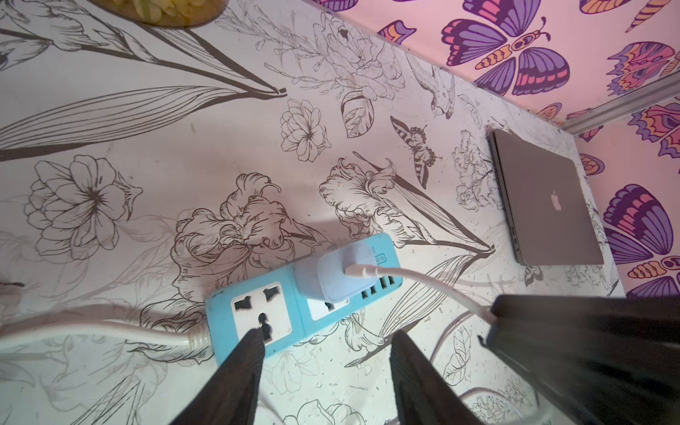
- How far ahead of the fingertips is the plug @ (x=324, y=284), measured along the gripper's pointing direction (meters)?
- approx. 0.042 m
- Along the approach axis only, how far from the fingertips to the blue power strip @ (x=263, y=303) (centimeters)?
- approx. 5.4 cm
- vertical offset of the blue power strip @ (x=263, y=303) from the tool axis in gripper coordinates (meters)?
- down 0.037 m
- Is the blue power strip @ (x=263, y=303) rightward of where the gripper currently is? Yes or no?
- no
